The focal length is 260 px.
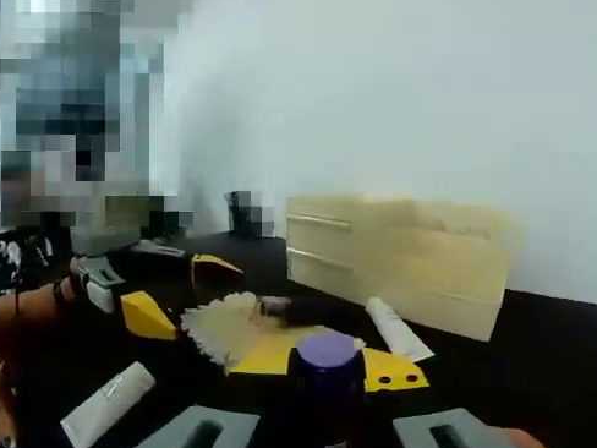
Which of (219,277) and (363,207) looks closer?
(219,277)

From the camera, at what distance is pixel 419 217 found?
0.465 meters

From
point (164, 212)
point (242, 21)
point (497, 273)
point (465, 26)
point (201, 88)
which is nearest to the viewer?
point (497, 273)

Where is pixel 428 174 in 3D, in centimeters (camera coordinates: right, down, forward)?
(25.6, -10.1, 46.2)

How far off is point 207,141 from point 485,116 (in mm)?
1077

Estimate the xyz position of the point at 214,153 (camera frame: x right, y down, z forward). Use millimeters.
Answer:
(-368, -302, 1053)

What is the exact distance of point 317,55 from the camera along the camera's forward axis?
2.040ft

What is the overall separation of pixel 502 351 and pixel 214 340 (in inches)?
12.63

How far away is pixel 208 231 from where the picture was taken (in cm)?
115.9

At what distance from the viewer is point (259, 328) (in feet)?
0.859

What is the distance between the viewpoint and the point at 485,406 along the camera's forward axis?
135 mm

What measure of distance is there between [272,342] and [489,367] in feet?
0.761

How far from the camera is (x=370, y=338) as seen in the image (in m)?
0.272

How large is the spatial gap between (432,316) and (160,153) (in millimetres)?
1952

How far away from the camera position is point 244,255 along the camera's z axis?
61.2 cm

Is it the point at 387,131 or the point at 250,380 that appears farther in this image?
the point at 387,131

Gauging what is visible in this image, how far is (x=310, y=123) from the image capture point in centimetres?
66.6

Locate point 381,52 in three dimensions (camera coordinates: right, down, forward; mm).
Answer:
(181, -411, 492)

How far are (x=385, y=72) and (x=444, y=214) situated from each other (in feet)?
1.134

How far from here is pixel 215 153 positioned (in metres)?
1.042

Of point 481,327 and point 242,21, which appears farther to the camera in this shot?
point 242,21

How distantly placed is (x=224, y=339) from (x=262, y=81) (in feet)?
2.706

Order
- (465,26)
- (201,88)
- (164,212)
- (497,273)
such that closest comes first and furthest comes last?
(497,273) → (465,26) → (201,88) → (164,212)
